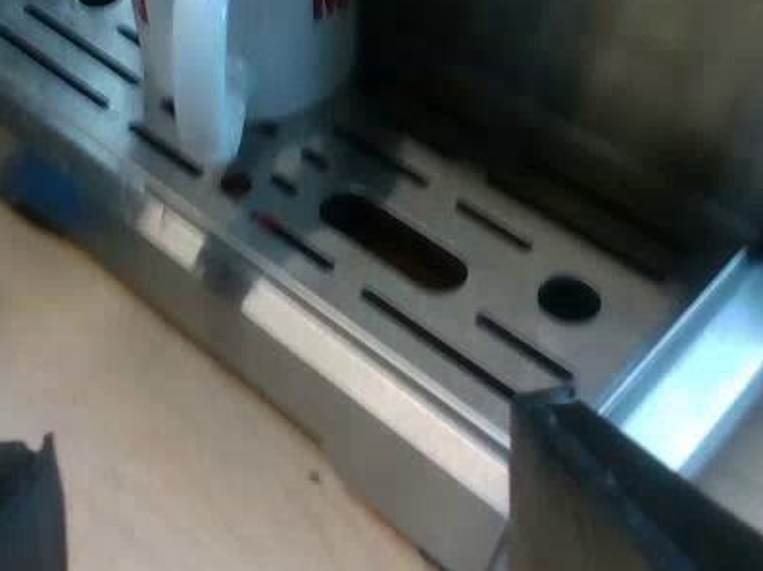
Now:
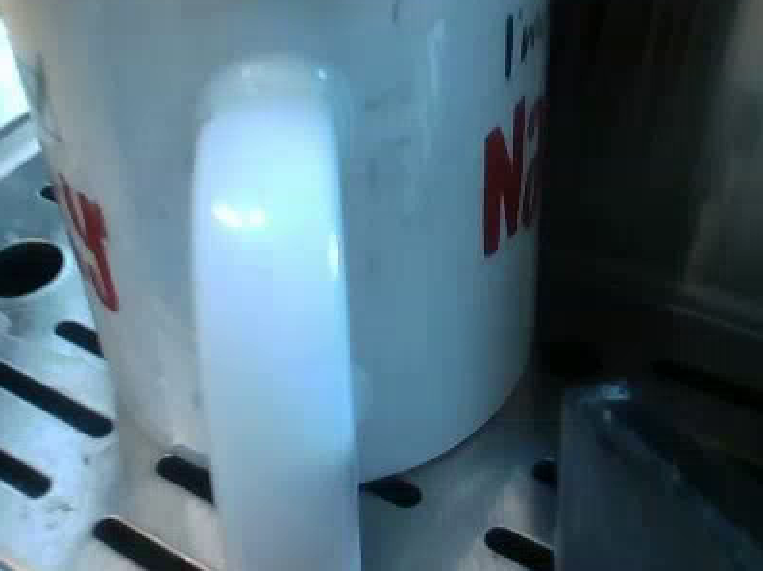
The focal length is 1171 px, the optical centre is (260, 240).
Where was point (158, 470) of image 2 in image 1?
[161, 105]
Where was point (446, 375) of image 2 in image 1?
[295, 74]
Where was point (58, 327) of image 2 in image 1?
[118, 27]
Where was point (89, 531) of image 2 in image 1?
[127, 127]
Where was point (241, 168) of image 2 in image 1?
out of view
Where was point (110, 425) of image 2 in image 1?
[139, 80]
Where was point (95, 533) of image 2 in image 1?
[129, 128]
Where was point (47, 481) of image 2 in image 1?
[108, 102]
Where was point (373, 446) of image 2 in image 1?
[256, 102]
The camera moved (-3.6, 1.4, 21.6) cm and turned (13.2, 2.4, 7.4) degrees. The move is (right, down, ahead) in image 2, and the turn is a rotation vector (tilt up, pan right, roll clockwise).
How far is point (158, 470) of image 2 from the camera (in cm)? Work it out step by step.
Same point in image 1: (161, 105)
Lens distortion: small
With the camera's turn undone = (161, 105) rotated by (-13.2, -2.4, -7.4) degrees = (112, 392)
Shift in y = 392 − 470 = -78 px
Pixels from centre = 392 − 240 = 152 px
Depth = (focal length × move down − pixels from centre × move ahead) ÷ shift = (1171 × 1.4 − 152 × 21.6) ÷ (-78) = (1639.4 − 3283.2) ÷ (-78) = -1643.8 ÷ (-78) = 21.1 cm
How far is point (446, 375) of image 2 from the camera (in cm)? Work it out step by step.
Same point in image 1: (295, 74)
Lens distortion: small
With the camera's turn undone = (295, 74) rotated by (-13.2, -2.4, -7.4) degrees = (242, 345)
Shift in x = 242 − 446 = -204 px
Pixels from centre = 242 − 260 = -18 px
Depth = (focal length × move right − pixels from centre × move ahead) ÷ shift = (1171 × (-3.6) − (-18) × 21.6) ÷ (-204) = (-4215.6 − (-388.8)) ÷ (-204) = -3826.8 ÷ (-204) = 18.8 cm
